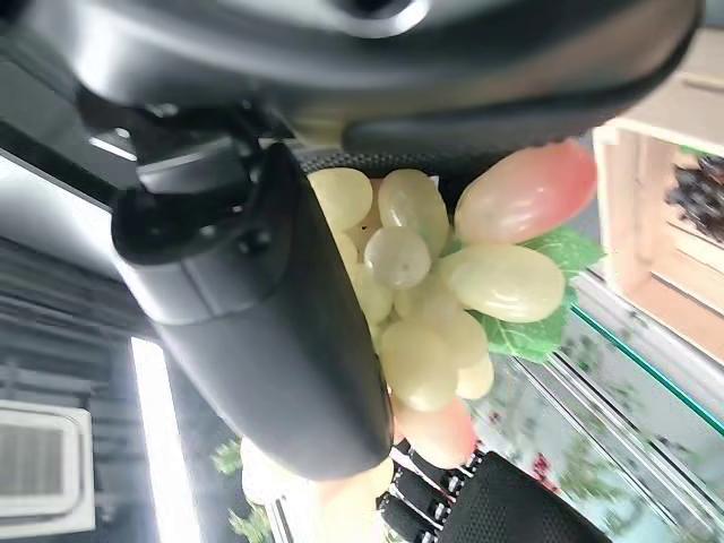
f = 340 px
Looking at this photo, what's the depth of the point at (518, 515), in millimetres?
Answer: about 221 millimetres
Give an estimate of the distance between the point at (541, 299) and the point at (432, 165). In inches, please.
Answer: about 2.0 inches
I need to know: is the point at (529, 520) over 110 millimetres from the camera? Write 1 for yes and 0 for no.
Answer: 1
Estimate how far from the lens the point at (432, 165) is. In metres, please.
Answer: about 0.104 metres
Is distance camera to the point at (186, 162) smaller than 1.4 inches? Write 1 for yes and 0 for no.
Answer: 0
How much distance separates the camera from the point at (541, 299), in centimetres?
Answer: about 9.8 centimetres
